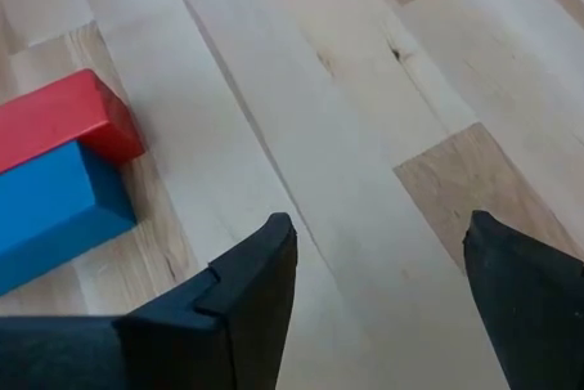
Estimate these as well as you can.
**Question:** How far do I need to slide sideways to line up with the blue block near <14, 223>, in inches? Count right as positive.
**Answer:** -5

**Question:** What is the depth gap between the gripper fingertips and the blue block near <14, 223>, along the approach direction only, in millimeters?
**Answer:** 28

